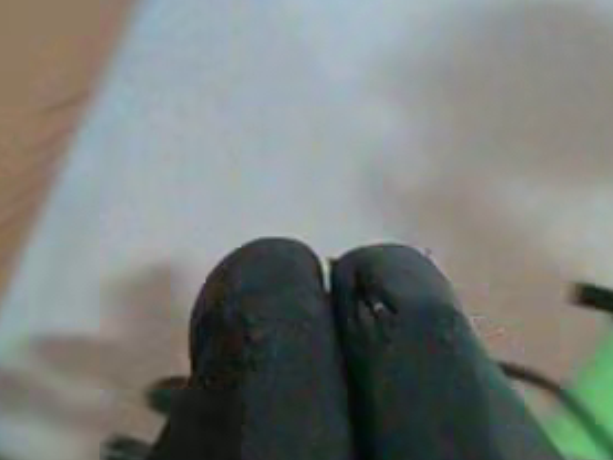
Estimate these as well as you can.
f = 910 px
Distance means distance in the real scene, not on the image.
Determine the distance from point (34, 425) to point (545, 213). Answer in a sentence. The direct distance between point (34, 425) and point (545, 213) works out to 38.2 centimeters.
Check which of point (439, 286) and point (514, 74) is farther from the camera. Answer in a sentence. Comparing point (514, 74) and point (439, 286), the more distant object is point (514, 74).
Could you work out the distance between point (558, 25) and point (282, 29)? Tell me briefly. Straight-line distance, point (558, 25) to point (282, 29): 17.2 centimeters.
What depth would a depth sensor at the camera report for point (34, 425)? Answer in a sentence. Point (34, 425) lies at roughly 63.4 centimeters from the camera.
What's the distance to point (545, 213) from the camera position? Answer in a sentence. Point (545, 213) lies at roughly 60.5 centimeters from the camera.
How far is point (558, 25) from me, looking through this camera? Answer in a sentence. The image puts point (558, 25) at a depth of 56.6 centimeters.
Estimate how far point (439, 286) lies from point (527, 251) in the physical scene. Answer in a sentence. The segment joining point (527, 251) and point (439, 286) has a length of 54.5 centimeters.
